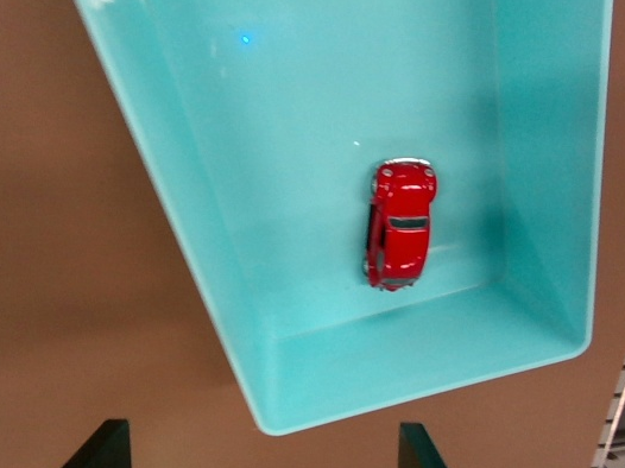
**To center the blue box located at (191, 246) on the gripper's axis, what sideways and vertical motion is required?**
Left: 49 mm, up: 59 mm

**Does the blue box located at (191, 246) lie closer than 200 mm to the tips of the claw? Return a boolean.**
True

